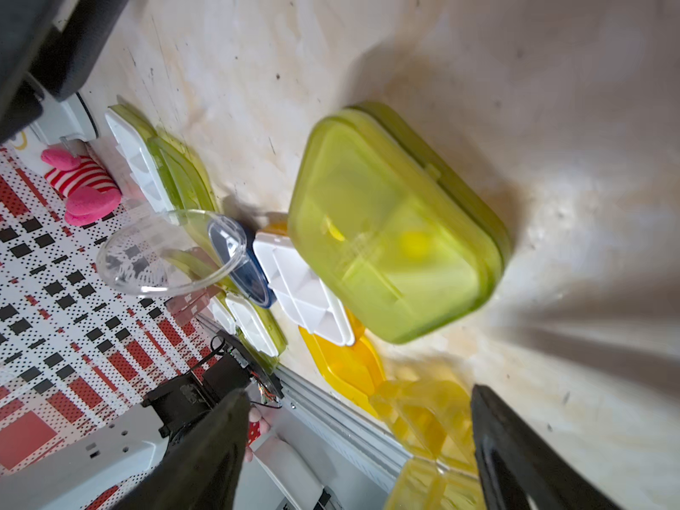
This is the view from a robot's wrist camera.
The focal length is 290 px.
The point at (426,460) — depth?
0.155 meters
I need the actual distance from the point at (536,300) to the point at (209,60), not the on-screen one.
0.170 meters
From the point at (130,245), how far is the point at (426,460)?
0.204 meters
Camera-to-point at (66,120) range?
0.370 meters
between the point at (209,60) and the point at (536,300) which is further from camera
the point at (209,60)
